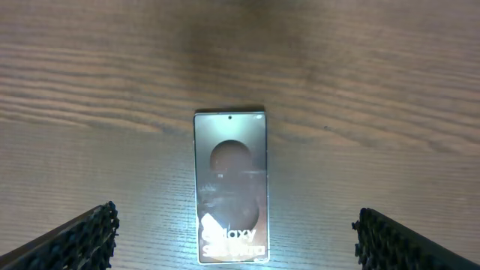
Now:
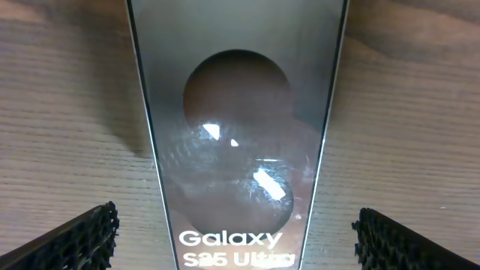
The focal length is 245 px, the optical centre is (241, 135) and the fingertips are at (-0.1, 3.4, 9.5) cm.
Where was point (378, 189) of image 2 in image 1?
[303, 206]
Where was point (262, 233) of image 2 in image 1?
[245, 230]
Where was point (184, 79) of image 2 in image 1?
[210, 151]
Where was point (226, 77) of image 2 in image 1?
[226, 150]
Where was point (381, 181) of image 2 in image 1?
[303, 201]
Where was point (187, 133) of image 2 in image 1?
[210, 175]
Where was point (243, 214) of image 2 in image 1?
[234, 218]
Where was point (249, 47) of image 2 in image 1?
[234, 138]
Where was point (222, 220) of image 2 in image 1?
[224, 222]
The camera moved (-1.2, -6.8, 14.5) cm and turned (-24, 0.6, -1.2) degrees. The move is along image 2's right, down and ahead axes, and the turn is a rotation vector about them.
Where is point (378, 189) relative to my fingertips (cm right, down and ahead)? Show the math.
Match in image 1: (303, 206)
Lens distortion: small
With the camera's turn undone = (303, 206) rotated by (24, -0.6, 1.2) degrees = (298, 102)
Parallax in y = 102 - 189 = -87 px
Pixels from centre = 102 - 135 = -33 px
Depth = (focal length · move down - pixels from centre · move ahead) / parallax = (245 · (-6.8) - (-33) · 14.5) / (-87) = (-1666 - (-478.5)) / (-87) = -1187.5 / (-87) = 13.6 cm
Right of the camera = (x - centre x) · depth / focal length = (378 - 241) · 13.6 / 245 = 7.6 cm
Down from the camera = (y - centre y) · depth / focal length = (189 - 135) · 13.6 / 245 = 3.0 cm
Offset = (right, down, depth) - fingertips = (7.6, 3.0, 13.6) - (-0.1, 3.4, 9.5) = (7.7, -0.4, 4.1) cm
Between the fingers? no
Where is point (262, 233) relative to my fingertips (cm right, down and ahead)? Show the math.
Match in image 1: (245, 230)
Lens distortion: small
With the camera's turn undone = (245, 230) rotated by (24, -0.6, 1.2) degrees = (241, 123)
Parallax in y = 123 - 233 = -110 px
Pixels from centre = 123 - 135 = -12 px
Depth = (focal length · move down - pixels from centre · move ahead) / parallax = (245 · (-6.8) - (-12) · 14.5) / (-110) = (-1666 - (-174)) / (-110) = -1492 / (-110) = 13.6 cm
Right of the camera = (x - centre x) · depth / focal length = (262 - 241) · 13.6 / 245 = 1.2 cm
Down from the camera = (y - centre y) · depth / focal length = (233 - 135) · 13.6 / 245 = 5.4 cm
Offset = (right, down, depth) - fingertips = (1.2, 5.4, 13.6) - (-0.1, 3.4, 9.5) = (1.3, 2.0, 4.1) cm
Between the fingers? no
